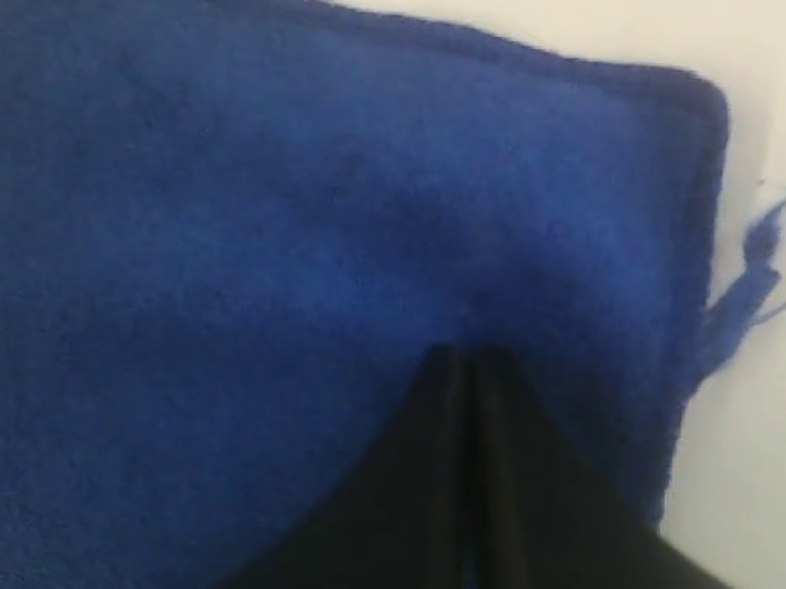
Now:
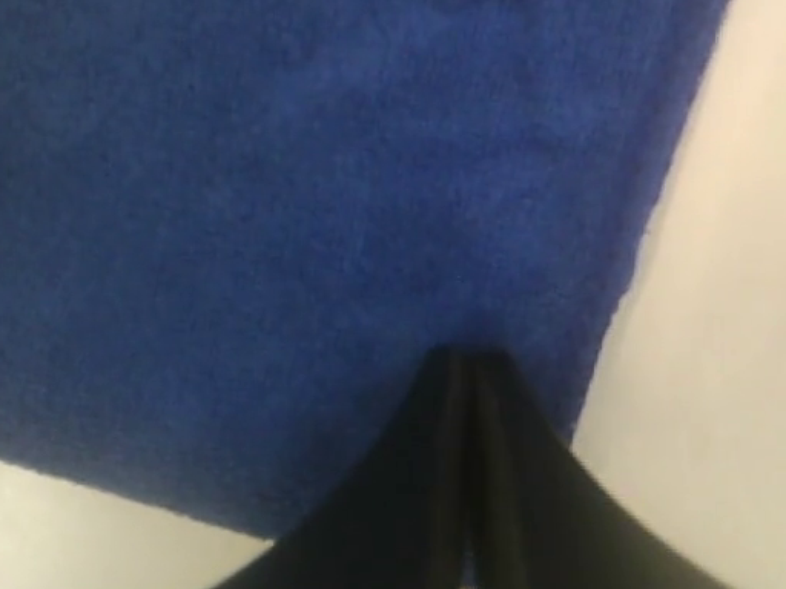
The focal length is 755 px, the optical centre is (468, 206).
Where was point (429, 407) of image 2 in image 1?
on the gripper
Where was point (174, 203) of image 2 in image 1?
out of view
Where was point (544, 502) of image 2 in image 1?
on the gripper
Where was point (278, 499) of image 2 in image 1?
out of view
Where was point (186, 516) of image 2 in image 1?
out of view
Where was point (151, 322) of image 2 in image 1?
out of view
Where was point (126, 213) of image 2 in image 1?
out of view
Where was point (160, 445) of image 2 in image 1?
out of view
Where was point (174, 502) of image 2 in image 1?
out of view
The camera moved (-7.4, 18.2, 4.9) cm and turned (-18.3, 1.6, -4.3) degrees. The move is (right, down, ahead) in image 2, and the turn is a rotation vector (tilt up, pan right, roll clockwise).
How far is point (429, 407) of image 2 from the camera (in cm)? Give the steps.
Match in image 1: it moves with the camera, so can't triangulate
Depth: about 9.5 cm
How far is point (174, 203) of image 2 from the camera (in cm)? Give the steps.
Match in image 1: out of view, so can't triangulate
Depth: about 11.8 cm
